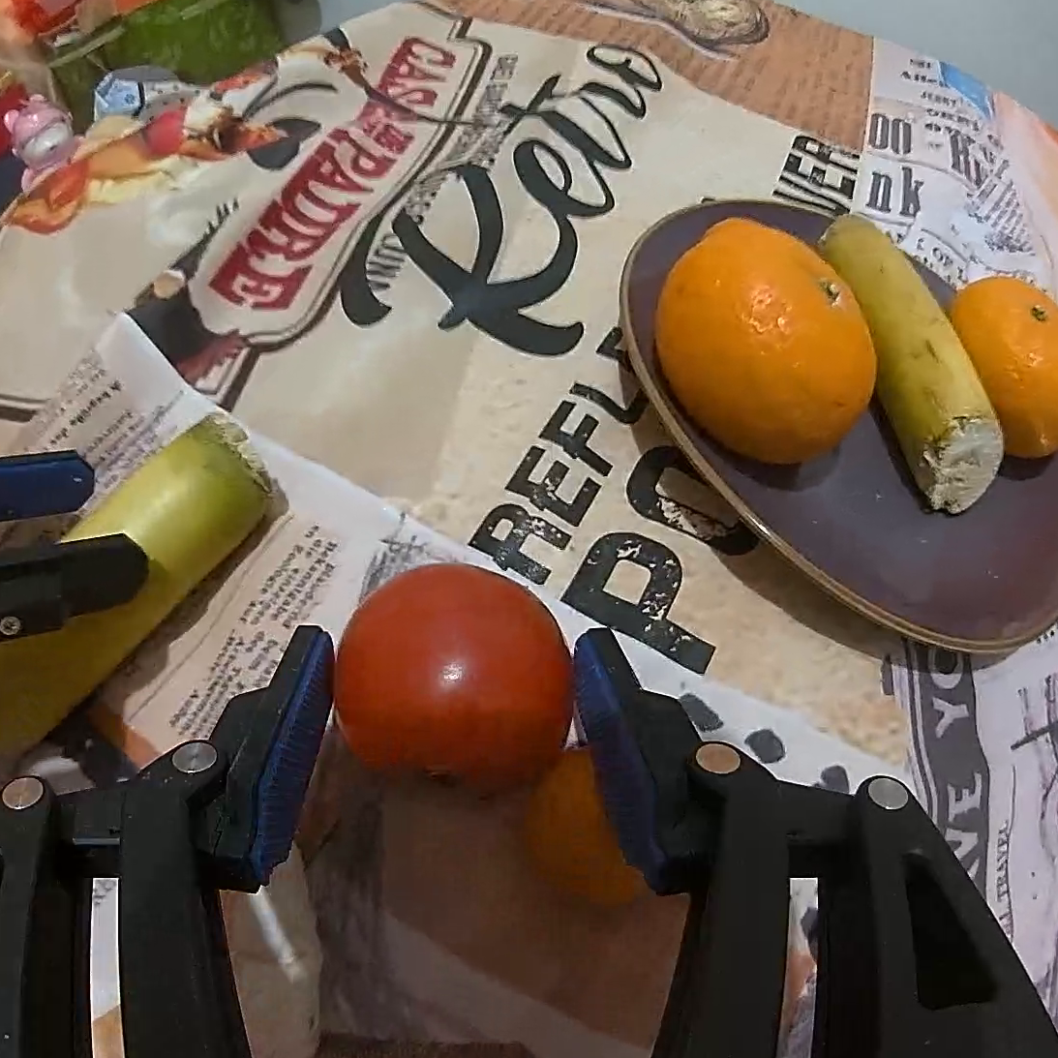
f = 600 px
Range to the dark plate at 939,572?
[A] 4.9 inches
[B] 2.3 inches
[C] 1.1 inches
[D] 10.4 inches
[A]
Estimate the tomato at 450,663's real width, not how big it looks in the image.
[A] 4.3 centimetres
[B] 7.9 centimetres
[A]
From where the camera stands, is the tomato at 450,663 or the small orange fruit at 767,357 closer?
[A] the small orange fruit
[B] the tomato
[B]
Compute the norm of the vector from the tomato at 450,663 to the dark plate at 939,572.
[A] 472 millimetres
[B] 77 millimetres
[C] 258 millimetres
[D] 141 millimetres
[D]
